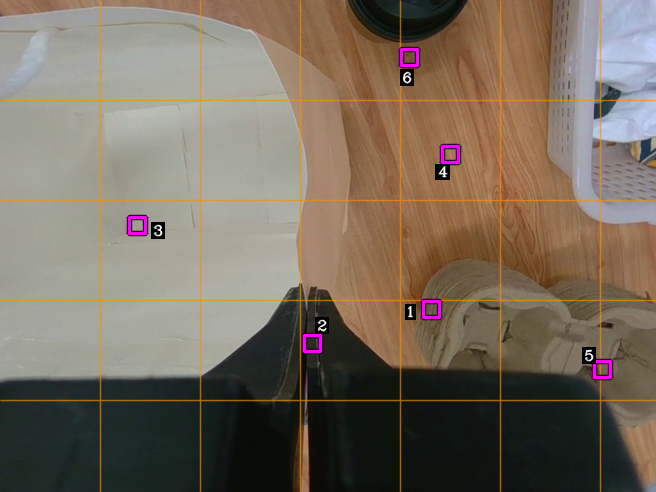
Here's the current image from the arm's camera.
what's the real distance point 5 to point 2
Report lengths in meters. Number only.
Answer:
0.431
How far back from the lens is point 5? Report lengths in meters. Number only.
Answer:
0.424
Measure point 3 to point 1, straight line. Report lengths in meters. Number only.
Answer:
0.273
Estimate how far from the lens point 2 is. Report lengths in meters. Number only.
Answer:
0.094
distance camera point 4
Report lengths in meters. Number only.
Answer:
0.423
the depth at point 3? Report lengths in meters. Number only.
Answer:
0.391
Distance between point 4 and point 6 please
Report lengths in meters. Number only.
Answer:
0.096
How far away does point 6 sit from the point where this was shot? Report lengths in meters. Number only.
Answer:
0.396
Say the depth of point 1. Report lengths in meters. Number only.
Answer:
0.388
